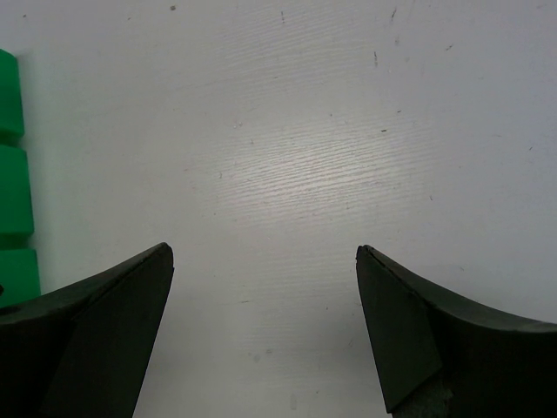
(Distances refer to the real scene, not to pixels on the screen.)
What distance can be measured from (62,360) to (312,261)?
260mm

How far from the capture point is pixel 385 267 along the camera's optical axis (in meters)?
0.112

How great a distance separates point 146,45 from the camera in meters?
0.376

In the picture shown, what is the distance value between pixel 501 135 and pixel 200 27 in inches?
12.29

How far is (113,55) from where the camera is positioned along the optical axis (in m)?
0.386

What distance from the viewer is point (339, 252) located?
0.316 meters

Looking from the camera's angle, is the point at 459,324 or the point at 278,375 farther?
the point at 278,375

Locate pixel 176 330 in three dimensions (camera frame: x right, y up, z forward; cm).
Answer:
(-10.6, -12.1, 35.2)

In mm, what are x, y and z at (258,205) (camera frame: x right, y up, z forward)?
(-20, 9, 337)

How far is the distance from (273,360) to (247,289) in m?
0.072

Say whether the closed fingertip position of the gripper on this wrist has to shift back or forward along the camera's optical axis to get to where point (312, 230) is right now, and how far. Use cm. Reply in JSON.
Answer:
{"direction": "forward", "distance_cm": 17.3}

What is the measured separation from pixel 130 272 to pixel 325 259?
0.230m

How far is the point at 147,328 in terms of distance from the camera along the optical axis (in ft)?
0.396

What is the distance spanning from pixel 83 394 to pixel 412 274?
0.312ft

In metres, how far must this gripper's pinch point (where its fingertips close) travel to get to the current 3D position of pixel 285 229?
0.180

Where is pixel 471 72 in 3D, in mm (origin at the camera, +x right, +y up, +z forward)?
(169, 124, 295)

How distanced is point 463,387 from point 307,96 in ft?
0.994

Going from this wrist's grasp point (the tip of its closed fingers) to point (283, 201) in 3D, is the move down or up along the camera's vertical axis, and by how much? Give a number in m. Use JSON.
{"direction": "up", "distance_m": 0.029}

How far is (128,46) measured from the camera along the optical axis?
1.252 feet

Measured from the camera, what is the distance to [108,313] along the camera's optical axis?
94 millimetres

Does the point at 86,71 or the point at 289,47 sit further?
the point at 86,71

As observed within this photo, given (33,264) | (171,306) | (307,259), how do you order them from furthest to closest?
(33,264) → (171,306) → (307,259)

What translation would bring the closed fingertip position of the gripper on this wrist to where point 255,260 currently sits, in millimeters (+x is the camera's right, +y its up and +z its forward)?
(-17, -29, 186)

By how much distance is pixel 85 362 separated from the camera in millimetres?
83

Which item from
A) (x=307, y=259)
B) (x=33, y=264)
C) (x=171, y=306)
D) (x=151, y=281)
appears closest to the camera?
(x=151, y=281)

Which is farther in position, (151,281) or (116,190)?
(116,190)

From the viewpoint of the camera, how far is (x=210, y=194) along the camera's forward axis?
0.350 metres
